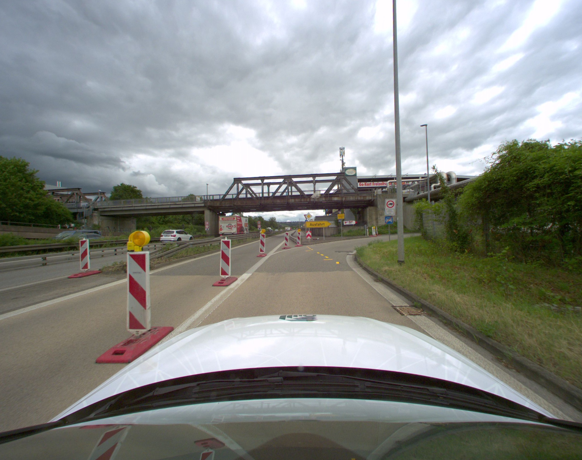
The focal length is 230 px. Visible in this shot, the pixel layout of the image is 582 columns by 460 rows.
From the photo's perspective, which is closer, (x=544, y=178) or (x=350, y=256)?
(x=544, y=178)

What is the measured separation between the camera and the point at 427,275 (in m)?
5.89

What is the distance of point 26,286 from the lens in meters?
6.72

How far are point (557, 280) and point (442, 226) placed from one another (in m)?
7.26

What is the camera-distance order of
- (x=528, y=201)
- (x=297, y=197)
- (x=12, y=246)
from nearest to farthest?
(x=528, y=201) < (x=12, y=246) < (x=297, y=197)

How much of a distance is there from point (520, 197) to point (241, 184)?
41907 millimetres

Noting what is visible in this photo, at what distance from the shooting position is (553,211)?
580 centimetres

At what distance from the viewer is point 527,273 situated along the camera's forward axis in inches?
226

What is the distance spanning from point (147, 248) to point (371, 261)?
20901 millimetres

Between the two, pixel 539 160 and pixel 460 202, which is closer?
pixel 539 160

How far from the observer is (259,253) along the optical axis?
559 inches

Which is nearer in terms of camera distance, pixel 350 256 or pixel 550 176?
pixel 550 176

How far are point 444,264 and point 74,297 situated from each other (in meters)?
10.2

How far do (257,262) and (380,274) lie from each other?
567cm

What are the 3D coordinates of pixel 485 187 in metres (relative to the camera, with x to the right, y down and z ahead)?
(6.53, -1.41, 7.48)

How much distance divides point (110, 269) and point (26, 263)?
7.94 metres

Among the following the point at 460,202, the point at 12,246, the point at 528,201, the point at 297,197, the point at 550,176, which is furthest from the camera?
the point at 297,197

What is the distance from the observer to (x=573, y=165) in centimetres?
466

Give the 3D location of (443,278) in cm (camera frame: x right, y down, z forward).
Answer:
(385, 120, 564)

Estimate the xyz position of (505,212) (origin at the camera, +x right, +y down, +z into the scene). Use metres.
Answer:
(7.17, -0.58, 7.44)

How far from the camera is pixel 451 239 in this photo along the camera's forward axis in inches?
417

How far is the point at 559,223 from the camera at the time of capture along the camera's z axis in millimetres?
5578

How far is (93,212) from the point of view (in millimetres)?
44910
